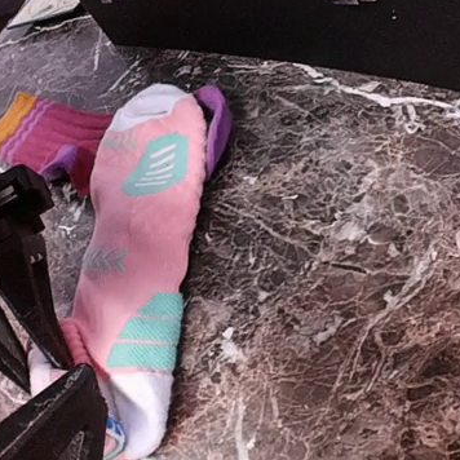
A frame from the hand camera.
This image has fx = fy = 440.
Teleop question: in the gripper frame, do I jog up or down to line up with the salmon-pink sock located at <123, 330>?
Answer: down
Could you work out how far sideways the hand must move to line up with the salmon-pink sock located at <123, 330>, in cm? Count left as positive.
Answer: 8.5
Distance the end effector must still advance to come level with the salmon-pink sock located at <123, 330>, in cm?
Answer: 8.6
